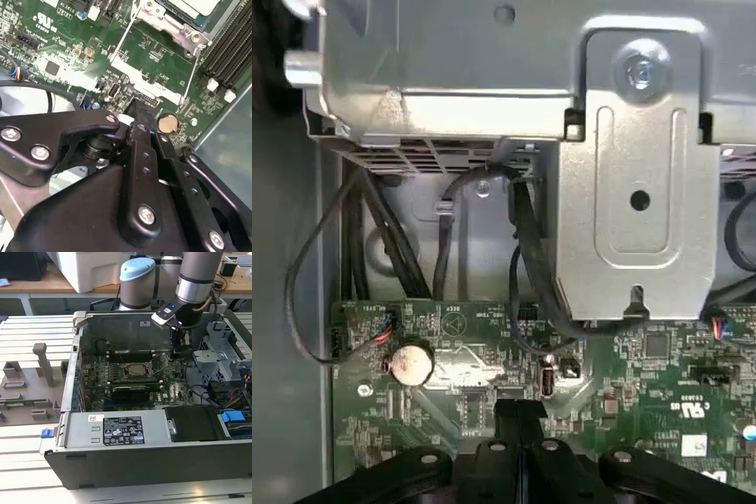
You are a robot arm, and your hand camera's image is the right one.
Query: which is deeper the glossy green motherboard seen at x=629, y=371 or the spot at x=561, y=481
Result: The glossy green motherboard seen at x=629, y=371.
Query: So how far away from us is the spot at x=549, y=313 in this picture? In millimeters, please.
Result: 140 mm.
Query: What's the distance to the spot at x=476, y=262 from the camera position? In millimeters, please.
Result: 219 mm.
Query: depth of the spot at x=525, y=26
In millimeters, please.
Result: 114 mm.
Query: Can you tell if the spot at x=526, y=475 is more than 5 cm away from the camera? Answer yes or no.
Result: Yes.
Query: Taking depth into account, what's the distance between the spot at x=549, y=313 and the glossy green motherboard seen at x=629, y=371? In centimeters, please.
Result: 9.7 cm.
